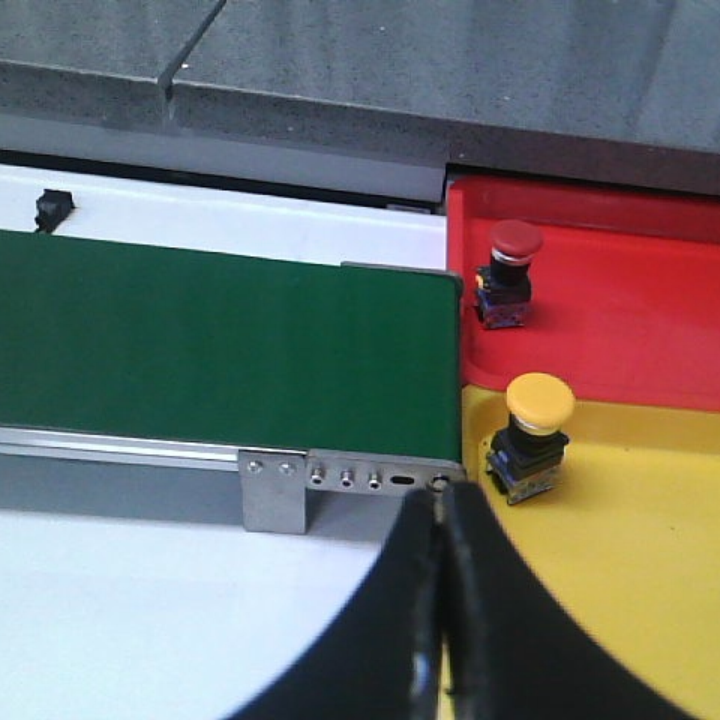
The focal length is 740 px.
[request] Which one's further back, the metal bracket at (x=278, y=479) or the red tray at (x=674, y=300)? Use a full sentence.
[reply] When the metal bracket at (x=278, y=479) and the red tray at (x=674, y=300) are compared by camera distance, the farther is the red tray.
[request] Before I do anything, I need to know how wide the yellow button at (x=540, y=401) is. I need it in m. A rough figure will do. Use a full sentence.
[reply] The width across the yellow button at (x=540, y=401) works out to 0.04 meters.
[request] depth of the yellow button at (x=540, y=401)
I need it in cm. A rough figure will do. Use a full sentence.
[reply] The distance between the lens and the yellow button at (x=540, y=401) is 40 centimeters.
